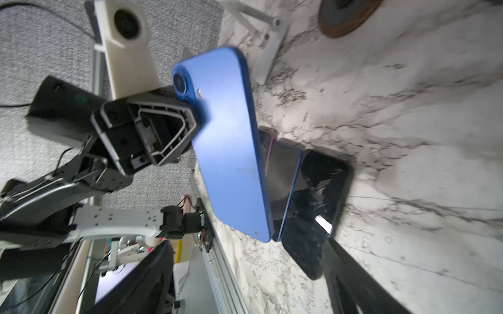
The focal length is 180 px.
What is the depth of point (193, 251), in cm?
68.0
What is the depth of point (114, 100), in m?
0.153
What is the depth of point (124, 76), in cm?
16.8
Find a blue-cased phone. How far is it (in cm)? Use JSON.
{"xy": [210, 76], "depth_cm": 11.3}
